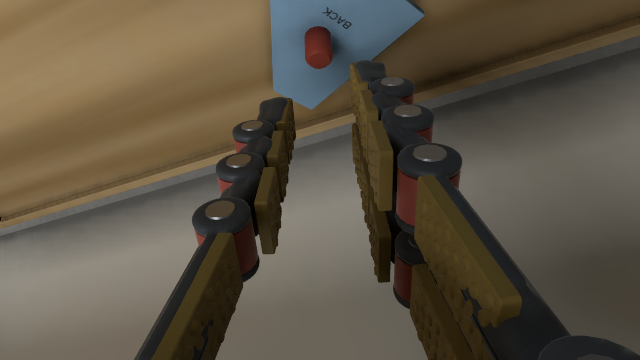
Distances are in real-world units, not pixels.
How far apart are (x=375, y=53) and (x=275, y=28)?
2.04 inches

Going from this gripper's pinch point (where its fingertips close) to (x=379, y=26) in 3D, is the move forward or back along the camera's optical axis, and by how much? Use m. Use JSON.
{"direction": "forward", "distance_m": 0.039}

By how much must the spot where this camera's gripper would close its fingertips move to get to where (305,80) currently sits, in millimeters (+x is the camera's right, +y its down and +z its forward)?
(-9, -37, 68)

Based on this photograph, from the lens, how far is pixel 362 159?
15.8cm

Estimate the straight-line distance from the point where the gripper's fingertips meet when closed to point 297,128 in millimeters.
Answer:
106

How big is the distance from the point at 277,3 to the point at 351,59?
4.9 centimetres

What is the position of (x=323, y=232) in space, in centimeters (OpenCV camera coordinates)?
(0.2, 3.4, 28.0)

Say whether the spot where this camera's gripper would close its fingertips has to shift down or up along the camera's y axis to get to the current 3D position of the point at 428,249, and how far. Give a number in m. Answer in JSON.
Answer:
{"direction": "down", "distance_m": 0.032}

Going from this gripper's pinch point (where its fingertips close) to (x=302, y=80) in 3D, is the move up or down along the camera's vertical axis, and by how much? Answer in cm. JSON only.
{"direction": "up", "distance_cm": 3.7}

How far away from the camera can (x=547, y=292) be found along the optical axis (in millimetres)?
212

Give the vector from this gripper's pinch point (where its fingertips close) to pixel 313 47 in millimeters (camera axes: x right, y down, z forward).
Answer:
(-4, -43, 30)

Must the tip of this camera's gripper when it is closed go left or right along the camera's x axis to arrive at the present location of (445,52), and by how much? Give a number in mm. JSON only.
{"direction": "right", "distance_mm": 64}

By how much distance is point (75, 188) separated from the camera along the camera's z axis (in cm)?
33.1

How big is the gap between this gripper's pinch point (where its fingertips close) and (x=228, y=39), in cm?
8.4

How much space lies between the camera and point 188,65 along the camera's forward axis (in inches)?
8.99

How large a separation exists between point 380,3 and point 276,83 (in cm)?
7.0

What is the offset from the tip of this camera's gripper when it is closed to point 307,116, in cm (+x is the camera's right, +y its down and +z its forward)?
(-0.9, -2.2, 10.0)

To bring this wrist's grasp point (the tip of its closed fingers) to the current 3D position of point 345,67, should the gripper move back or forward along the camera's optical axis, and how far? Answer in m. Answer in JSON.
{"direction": "forward", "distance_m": 0.060}

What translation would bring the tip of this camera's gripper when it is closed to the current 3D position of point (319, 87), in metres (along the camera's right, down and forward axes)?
(-0.002, -0.034, 0.073)

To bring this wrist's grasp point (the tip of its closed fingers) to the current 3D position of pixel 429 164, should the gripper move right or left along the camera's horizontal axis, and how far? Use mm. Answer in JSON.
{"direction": "right", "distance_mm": 23}
